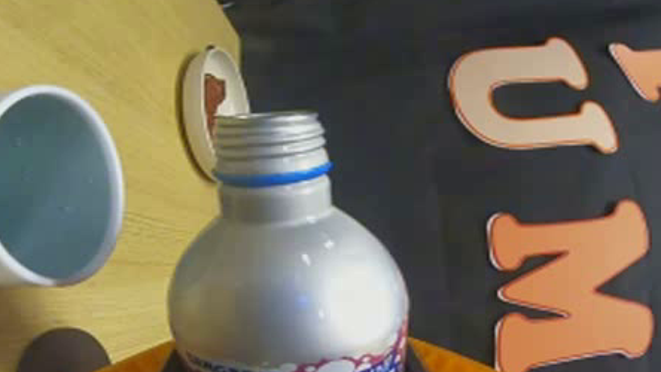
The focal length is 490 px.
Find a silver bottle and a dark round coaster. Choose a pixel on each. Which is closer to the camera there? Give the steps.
Silver bottle: pixel (288, 302), depth ≈ 10.2 cm
Dark round coaster: pixel (63, 357), depth ≈ 24.4 cm
Comparison: 10.2 < 24.4
Closer: silver bottle
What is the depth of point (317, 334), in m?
0.101
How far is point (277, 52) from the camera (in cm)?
86.5
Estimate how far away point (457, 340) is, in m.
0.671
